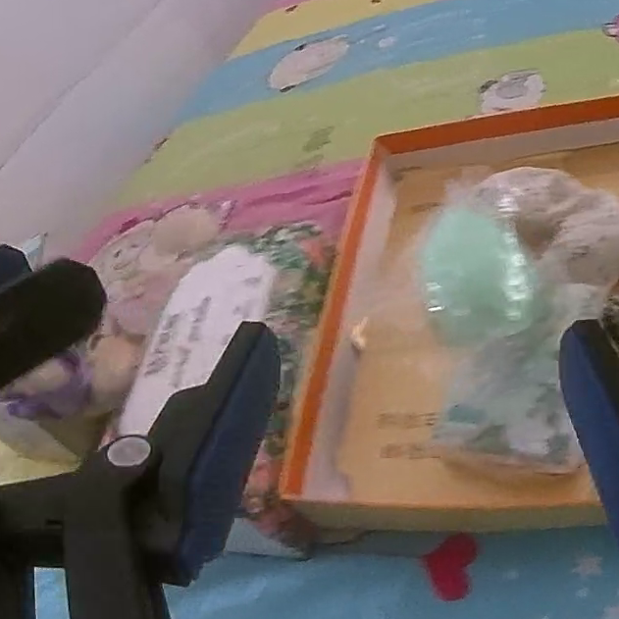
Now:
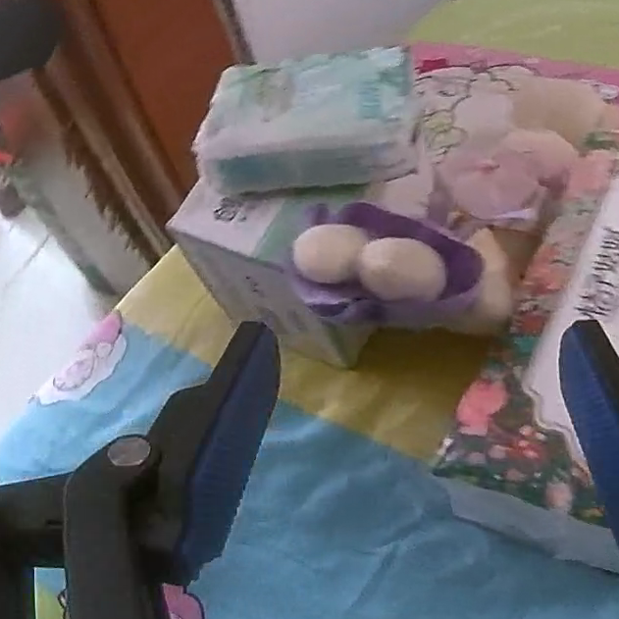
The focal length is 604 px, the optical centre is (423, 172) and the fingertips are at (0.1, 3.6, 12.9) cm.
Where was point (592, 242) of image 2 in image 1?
[159, 327]
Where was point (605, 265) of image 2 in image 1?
[163, 340]
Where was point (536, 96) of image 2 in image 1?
[166, 231]
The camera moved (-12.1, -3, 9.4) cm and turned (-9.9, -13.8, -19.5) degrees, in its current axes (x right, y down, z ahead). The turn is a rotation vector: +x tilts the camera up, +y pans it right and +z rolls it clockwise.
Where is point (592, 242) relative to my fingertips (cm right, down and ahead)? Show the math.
Match in image 1: (159, 327)
Lens distortion: too large to triangulate
Depth ~ 18.6 cm
Right of the camera ~ 5.4 cm
Down from the camera ~ 2.2 cm
Offset = (right, down, depth) - fingertips = (5.4, 2.2, 18.6) - (0.1, 3.6, 12.9) = (5.3, -1.4, 5.7) cm
Between the fingers? no
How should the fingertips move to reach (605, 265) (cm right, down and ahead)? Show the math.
Match in image 1: (163, 340)
Lens distortion: too large to triangulate
Depth ~ 17.8 cm
Right of the camera ~ 5.6 cm
Down from the camera ~ 2.9 cm
Offset = (right, down, depth) - fingertips = (5.6, 2.9, 17.8) - (0.1, 3.6, 12.9) = (5.5, -0.7, 4.9) cm
Between the fingers? no
